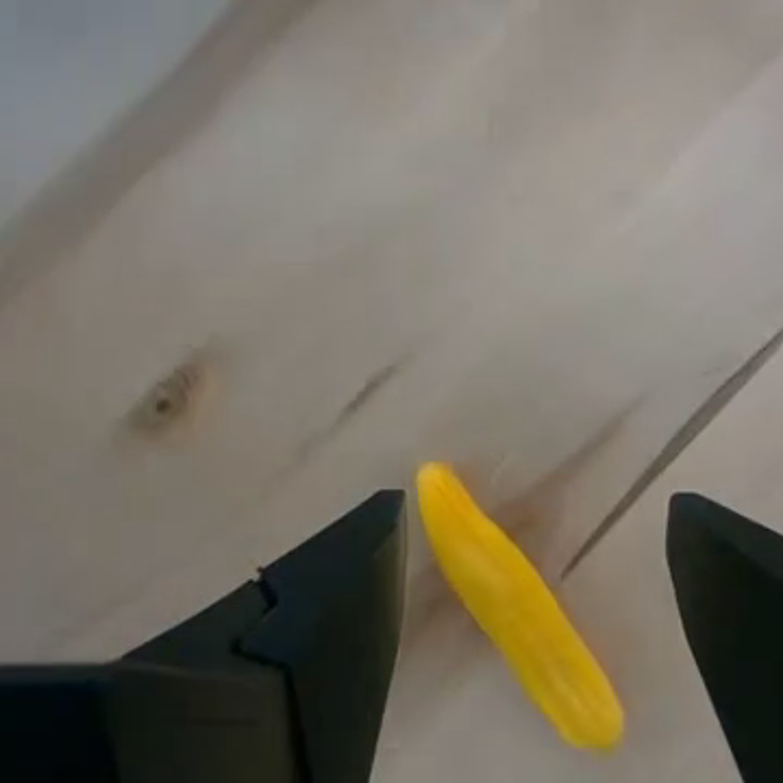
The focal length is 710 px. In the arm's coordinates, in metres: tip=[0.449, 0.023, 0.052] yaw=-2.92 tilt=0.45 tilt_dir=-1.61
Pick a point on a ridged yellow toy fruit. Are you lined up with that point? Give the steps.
Ridged yellow toy fruit: at (492, 575)
Going straight down, the gripper lands at: (502, 505)
Gap right in the picture ≈ -0.004 m
Gap up in the picture ≈ -0.012 m
Picture right, in the arm's axes = (cos(yaw), sin(yaw)) = (cos(-2.92), sin(-2.92)) = (-0.976, -0.220)
Picture up, in the arm's axes = (-sin(yaw), cos(yaw)) = (0.220, -0.976)
Move = gap right × picture right + gap up × picture up = -0.004 × (-0.976, -0.220) + (-0.012) × (0.220, -0.976) = (0.001, 0.013) m
Target = tip + move = (0.449, 0.023) + (0.001, 0.013) = (0.450, 0.036) m
Distance to move = √(0.001² + 0.013²) = 0.013 m
Lined up (within 0.02 m)? 0.013 < 0.02, so yes
